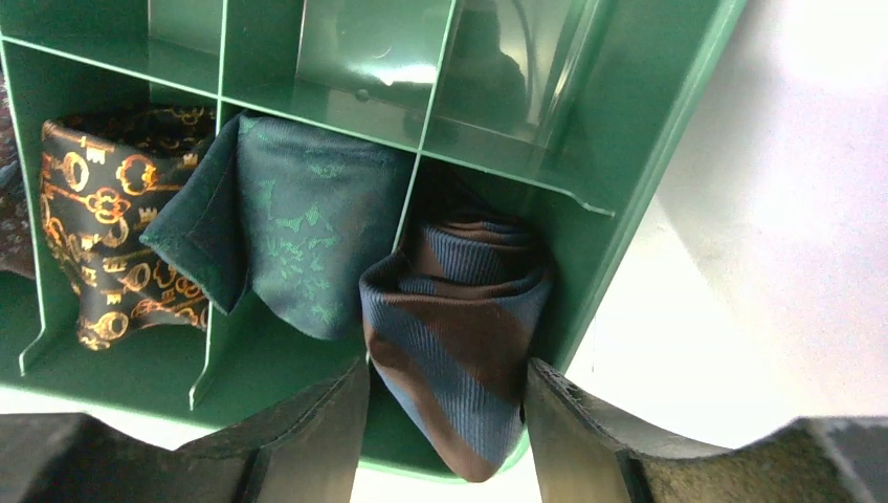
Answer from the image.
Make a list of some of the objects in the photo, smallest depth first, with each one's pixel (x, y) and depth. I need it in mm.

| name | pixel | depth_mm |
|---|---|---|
| black key-patterned necktie | [105, 177] | 132 |
| black key-patterned necktie | [450, 316] | 132 |
| dark green necktie | [292, 213] | 142 |
| green plastic organizer box | [568, 116] | 191 |

